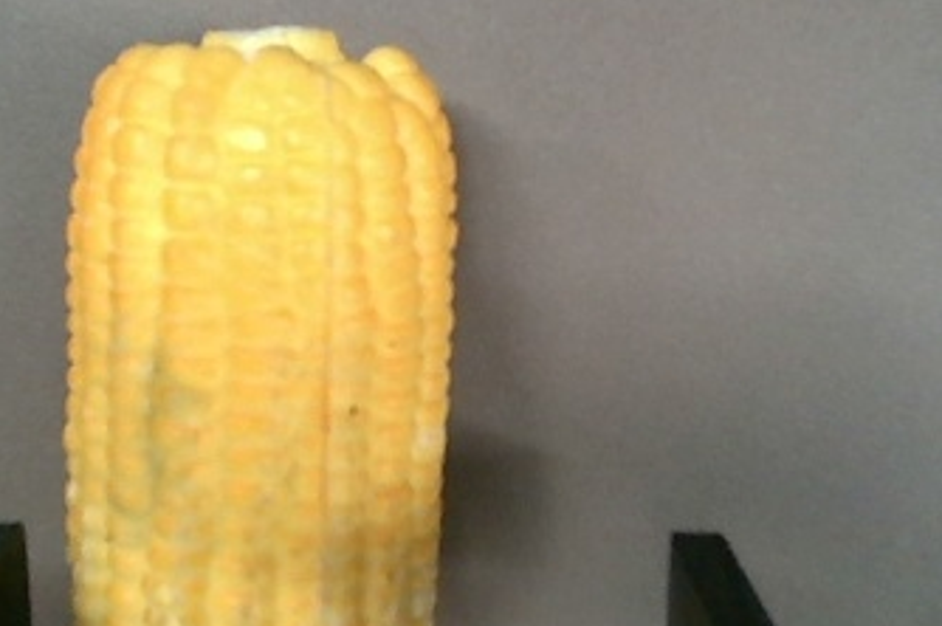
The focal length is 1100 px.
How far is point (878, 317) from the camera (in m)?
0.171
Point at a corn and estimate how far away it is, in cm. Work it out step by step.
Pixel: (263, 190)
Edges: (69, 428), (444, 433)
Size in the image = √((444 − 69)² + (433 − 428)²) = 375 px
Real size ≈ 4.8 cm
Depth = focal length × real size / size in the image = 1100 × 4.8 / 375 = 14.1 cm
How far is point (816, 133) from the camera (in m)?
0.170
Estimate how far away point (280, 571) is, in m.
0.131
